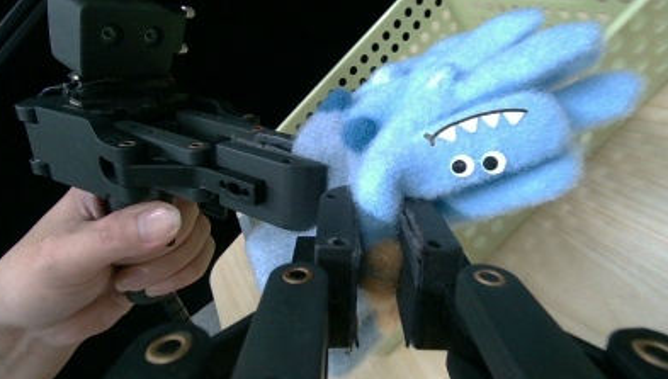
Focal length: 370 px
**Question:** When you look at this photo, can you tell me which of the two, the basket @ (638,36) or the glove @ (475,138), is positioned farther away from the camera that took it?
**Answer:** the basket

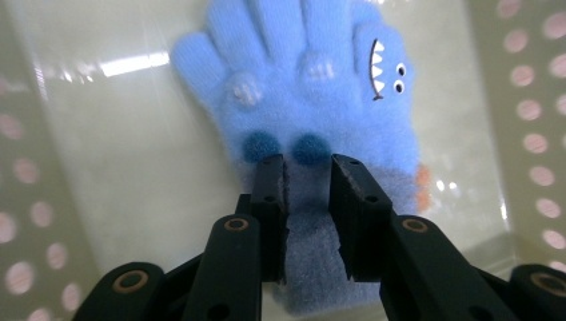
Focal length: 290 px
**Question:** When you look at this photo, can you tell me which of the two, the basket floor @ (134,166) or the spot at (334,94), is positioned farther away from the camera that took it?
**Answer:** the basket floor @ (134,166)

